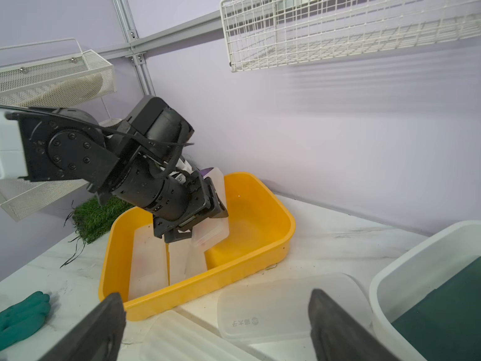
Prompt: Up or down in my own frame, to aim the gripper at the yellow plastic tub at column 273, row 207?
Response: down

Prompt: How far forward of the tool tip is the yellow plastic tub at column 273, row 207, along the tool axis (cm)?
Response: 31.0 cm

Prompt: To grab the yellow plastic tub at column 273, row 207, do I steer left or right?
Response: right

